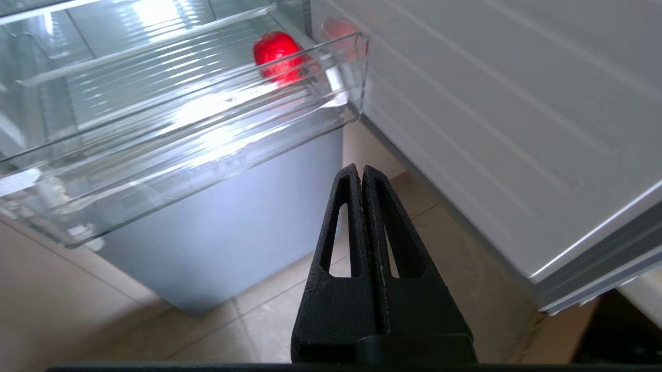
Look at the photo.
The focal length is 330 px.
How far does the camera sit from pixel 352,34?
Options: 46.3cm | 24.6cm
46.3cm

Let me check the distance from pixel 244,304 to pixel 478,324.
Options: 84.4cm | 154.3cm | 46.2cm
84.4cm

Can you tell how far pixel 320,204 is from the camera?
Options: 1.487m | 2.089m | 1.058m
1.058m

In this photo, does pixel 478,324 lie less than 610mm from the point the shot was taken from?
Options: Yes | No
No

